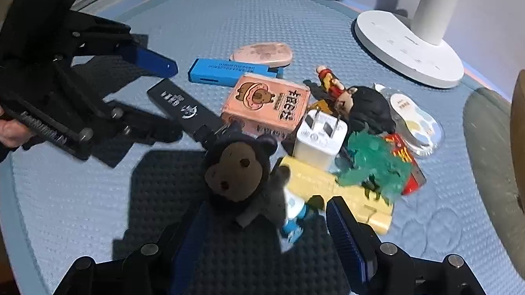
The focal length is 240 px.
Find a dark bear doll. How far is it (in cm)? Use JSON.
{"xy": [240, 175], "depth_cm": 11.9}
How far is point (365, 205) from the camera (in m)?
0.13
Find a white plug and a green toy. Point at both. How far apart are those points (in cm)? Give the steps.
White plug: at (320, 138), depth: about 13.8 cm
Green toy: at (375, 167), depth: about 13.1 cm
Difference across the image: about 3.7 cm
Depth difference = 13.8 - 13.1 = 0.7 cm
Distance = sqrt(difference across the image^2 + depth difference^2) = sqrt(3.7^2 + 0.7^2) = 3.8 cm
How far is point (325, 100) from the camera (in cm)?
18.1
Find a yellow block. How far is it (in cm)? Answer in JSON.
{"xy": [317, 181], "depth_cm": 14.0}
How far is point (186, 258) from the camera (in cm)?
7.5
